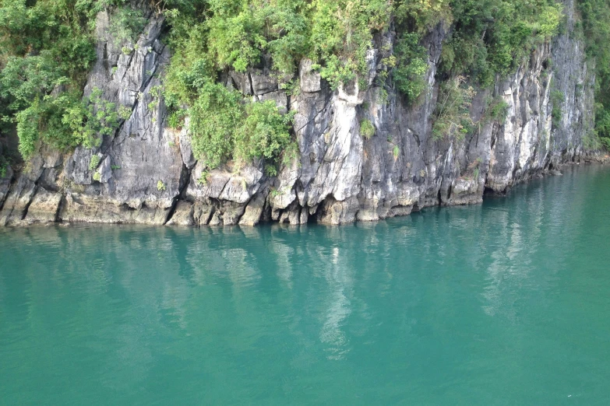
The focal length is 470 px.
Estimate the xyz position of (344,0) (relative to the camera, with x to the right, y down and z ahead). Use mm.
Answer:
(1636, -8355, 19438)

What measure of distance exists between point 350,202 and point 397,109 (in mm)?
5238

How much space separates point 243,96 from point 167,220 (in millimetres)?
6810

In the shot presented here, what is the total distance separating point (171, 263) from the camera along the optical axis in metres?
17.3

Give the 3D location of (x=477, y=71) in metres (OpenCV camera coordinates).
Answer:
(9.74, -7.47, 26.70)

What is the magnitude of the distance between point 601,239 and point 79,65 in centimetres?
2377

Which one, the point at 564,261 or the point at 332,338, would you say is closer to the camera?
the point at 332,338

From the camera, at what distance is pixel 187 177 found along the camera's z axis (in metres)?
21.9

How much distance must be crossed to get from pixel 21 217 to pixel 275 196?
1149 cm

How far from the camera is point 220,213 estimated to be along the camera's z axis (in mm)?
22438

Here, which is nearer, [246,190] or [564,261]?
[564,261]

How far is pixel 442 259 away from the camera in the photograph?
1786 centimetres

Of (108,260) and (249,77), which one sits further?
(249,77)

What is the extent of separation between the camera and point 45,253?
17828 mm

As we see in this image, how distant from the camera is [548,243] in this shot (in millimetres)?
19703

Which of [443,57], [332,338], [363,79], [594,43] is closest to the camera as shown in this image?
[332,338]

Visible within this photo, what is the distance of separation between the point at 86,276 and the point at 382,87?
14492mm

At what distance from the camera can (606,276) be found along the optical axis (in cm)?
1573

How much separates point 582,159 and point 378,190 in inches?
1570

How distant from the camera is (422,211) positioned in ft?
85.9

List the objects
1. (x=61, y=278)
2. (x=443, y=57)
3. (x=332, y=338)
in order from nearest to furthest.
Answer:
(x=332, y=338) → (x=61, y=278) → (x=443, y=57)

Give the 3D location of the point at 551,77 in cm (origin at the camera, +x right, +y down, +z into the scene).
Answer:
(1861, -951, 3569)

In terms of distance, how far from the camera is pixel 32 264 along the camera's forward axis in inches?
652
